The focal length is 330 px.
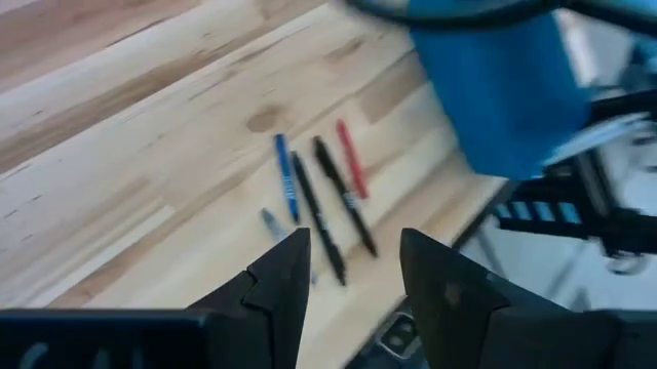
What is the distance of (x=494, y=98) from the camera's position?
463mm

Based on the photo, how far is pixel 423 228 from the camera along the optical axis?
0.400 m

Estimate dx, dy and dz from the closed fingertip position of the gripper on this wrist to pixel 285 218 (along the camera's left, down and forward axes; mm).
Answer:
(53, 11, 209)

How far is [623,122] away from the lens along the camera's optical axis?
44.3 centimetres

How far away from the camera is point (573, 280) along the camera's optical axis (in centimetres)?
211.3

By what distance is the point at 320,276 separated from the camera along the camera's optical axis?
335 millimetres

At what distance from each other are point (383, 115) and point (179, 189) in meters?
0.225

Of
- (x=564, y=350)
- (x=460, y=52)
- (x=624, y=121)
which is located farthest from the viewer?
(x=624, y=121)

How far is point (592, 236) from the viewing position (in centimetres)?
59.1

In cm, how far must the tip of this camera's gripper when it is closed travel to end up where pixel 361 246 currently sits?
25.3

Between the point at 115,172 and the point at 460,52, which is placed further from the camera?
the point at 460,52

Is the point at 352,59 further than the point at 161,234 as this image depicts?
Yes

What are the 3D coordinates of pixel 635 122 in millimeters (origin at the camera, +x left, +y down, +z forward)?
(-406, -87, 438)

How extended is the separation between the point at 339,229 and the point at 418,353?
0.141m

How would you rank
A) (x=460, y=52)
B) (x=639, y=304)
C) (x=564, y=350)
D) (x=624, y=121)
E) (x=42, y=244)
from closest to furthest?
(x=564, y=350) → (x=42, y=244) → (x=460, y=52) → (x=624, y=121) → (x=639, y=304)

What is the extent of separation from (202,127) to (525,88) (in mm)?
461

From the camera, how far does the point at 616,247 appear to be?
583mm

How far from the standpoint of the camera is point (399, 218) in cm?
38.3

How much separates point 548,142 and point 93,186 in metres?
0.501

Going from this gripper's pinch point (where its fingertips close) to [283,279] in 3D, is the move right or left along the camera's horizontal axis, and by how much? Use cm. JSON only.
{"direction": "left", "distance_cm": 2.0}

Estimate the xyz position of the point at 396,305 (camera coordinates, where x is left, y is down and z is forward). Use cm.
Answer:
(-7.6, 13.6, 38.0)

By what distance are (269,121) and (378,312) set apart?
0.772 ft

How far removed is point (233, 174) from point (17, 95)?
0.155m

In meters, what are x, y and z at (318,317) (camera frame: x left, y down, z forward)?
(0.012, 0.130, 0.334)

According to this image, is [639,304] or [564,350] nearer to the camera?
[564,350]

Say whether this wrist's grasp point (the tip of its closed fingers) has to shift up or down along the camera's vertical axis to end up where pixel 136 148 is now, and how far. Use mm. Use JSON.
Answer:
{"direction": "up", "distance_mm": 50}

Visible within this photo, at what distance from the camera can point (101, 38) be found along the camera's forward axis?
9.84 inches
